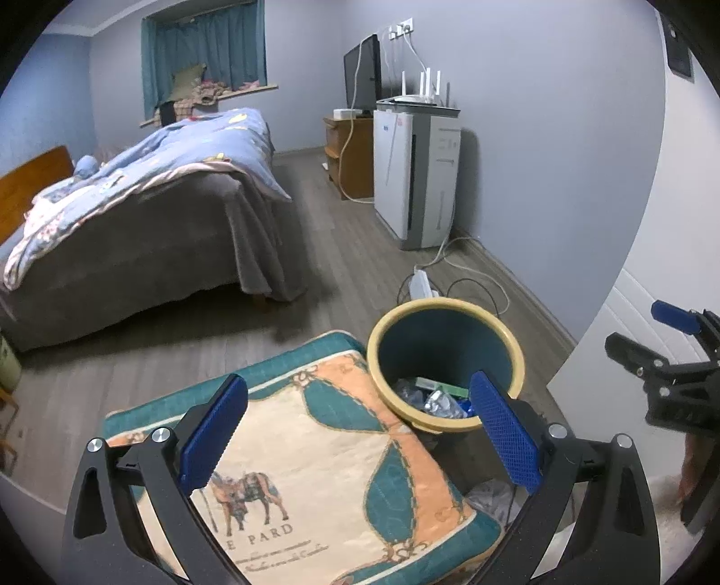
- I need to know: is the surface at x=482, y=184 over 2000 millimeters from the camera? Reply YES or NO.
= NO
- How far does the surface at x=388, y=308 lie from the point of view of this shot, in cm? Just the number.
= 89.8
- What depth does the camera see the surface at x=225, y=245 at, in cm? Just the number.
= 69.1
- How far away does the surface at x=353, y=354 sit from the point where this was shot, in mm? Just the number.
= 465
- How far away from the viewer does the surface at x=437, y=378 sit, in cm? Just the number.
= 61.9
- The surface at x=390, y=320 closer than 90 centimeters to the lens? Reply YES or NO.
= YES
